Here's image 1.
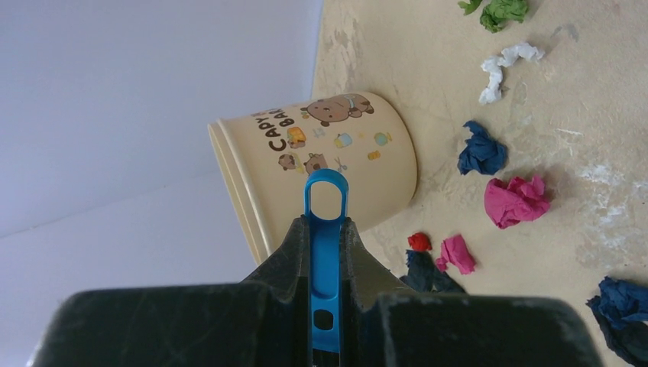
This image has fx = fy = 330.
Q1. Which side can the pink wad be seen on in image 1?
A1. right

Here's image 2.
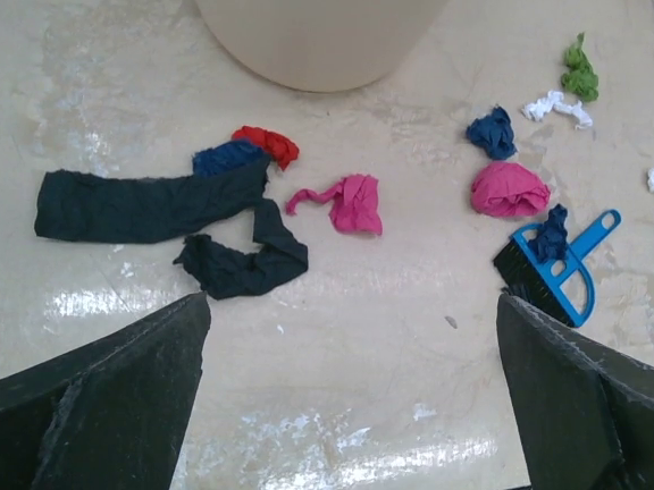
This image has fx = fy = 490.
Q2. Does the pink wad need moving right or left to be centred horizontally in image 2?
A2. left

